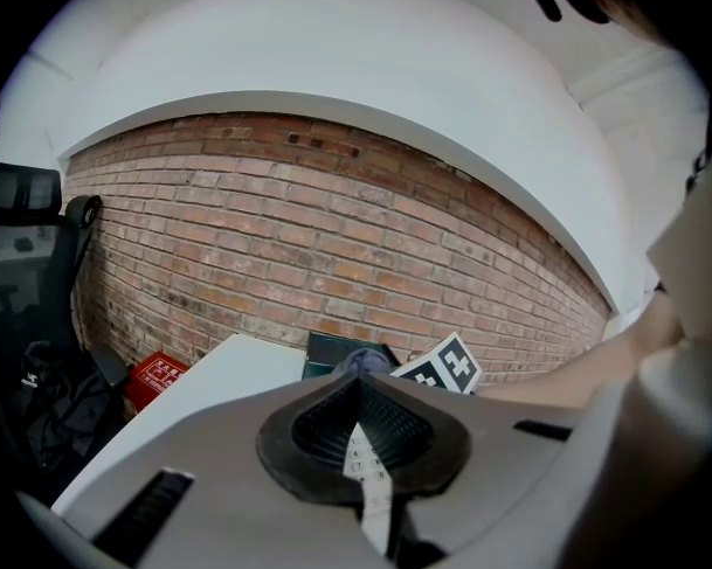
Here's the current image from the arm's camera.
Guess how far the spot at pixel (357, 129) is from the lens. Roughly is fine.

It's roughly 45 centimeters from the lens.

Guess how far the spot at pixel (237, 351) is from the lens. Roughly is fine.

It's roughly 42 centimeters from the lens.

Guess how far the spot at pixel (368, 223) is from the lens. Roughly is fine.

It's roughly 49 centimeters from the lens.

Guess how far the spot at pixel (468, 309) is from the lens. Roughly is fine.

It's roughly 57 centimeters from the lens.

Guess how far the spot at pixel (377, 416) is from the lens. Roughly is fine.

It's roughly 8 centimeters from the lens.

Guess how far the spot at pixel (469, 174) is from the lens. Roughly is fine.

It's roughly 50 centimeters from the lens.

